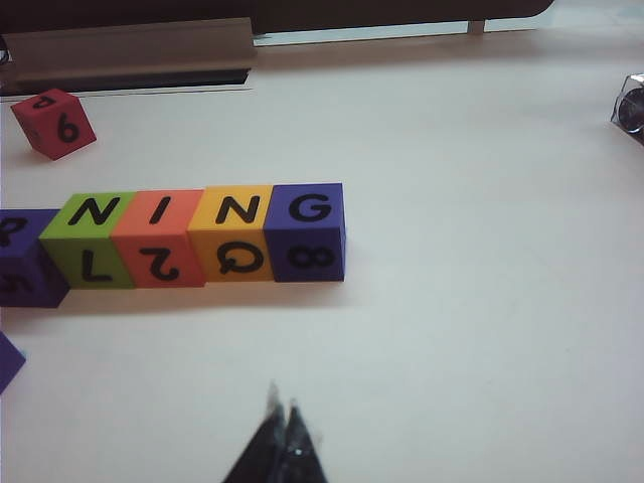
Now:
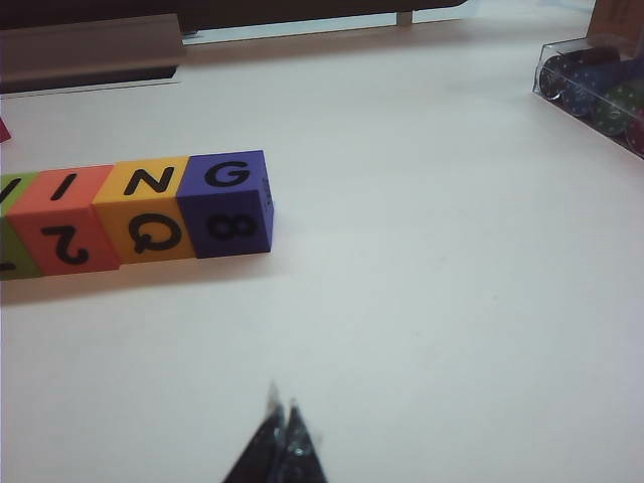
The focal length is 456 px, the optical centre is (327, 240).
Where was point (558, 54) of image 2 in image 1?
[641, 87]
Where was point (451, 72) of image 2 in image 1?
[524, 92]
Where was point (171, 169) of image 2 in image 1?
[257, 198]
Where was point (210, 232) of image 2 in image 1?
[290, 261]
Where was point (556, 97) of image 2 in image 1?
[636, 130]
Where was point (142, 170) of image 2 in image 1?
[230, 198]
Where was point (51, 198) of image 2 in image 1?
[150, 221]
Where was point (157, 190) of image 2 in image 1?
[245, 220]
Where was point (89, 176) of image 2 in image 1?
[182, 200]
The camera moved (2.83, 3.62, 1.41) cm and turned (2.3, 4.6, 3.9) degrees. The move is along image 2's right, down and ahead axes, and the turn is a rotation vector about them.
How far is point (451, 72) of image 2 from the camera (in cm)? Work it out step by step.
Match in image 1: (524, 92)
Lens distortion: small
With the camera's turn undone = (524, 92) rotated by (-2.3, -4.6, -3.9) degrees = (470, 105)
Disparity in y = 105 - 72 = 33 px
Pixels from centre = 105 - 240 = -135 px
Depth = (focal length · move down - pixels from centre · move ahead) / disparity = (456 · 3.62 - (-135) · 1.41) / 33 = (1650.72 - (-190.35)) / 33 = 1841.07 / 33 = 55.8 cm
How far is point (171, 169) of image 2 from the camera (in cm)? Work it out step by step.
Match in image 1: (257, 198)
Lens distortion: small
With the camera's turn undone = (257, 198) rotated by (-2.3, -4.6, -3.9) degrees = (217, 222)
Disparity in y = 222 - 169 = 53 px
Pixels from centre = 222 - 240 = -18 px
Depth = (focal length · move down - pixels from centre · move ahead) / disparity = (456 · 3.62 - (-18) · 1.41) / 53 = (1650.72 - (-25.38)) / 53 = 1676.1 / 53 = 31.6 cm
